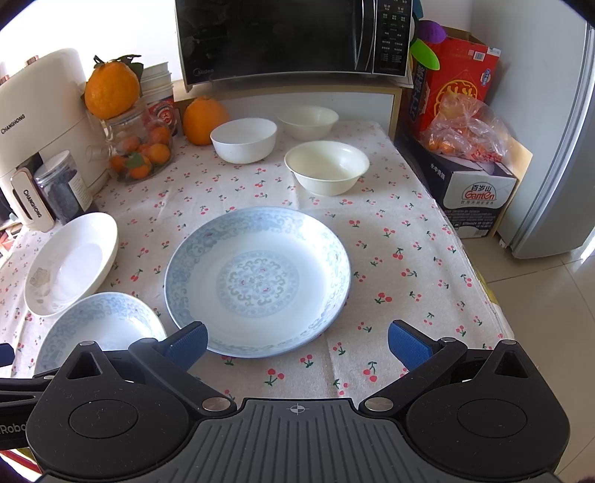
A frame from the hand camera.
- the white bowl at (327,168) - width: 11 centimeters
- the microwave at (226,39) depth: 38 centimeters
- more distant of the white bowl at (327,168) / the cherry-print cloth at (414,274): The white bowl
